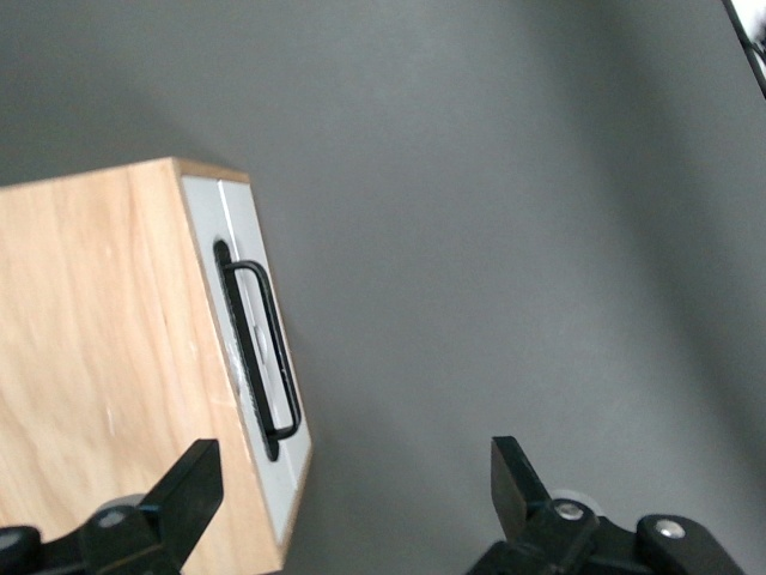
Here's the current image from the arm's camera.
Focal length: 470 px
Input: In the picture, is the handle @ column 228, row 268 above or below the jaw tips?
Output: above
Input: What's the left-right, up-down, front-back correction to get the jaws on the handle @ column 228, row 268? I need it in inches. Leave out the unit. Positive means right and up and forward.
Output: [-4.8, 2.4, 9.1]
